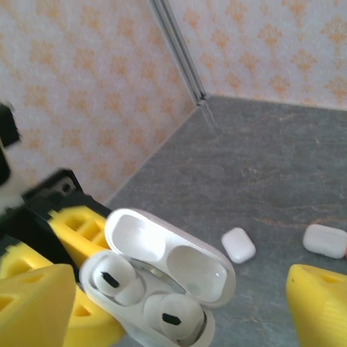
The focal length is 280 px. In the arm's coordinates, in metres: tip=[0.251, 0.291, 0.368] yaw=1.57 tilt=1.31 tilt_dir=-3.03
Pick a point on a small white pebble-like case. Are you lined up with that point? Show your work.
Small white pebble-like case: pixel (238, 245)
Spot straight below the gripper: (206, 304)
Gap right in the image ~ -0.041 m, after correcting for the viewing angle (in raw pixels, the point is right of the landing spot)
Gap up in the image ~ 0.218 m
Image right, in the arm's axes = (cos(yaw), sin(yaw)) = (cos(1.57), sin(1.57)) = (0.001, 1.000)
Image up, in the arm's axes = (-sin(yaw), cos(yaw)) = (-1.000, 0.001)
Move = gap right * image right + gap up * image up = -0.041 * (0.001, 1.000) + 0.218 * (-1.000, 0.001) = (-0.218, -0.041) m
New position = tip + move = (0.251, 0.291) + (-0.218, -0.041) = (0.033, 0.250) m
Distance to move = sqrt((-0.218)**2 + (-0.041)**2) = 0.222 m
Lined up (within 0.02 m)? 0.222 >= 0.02, so no
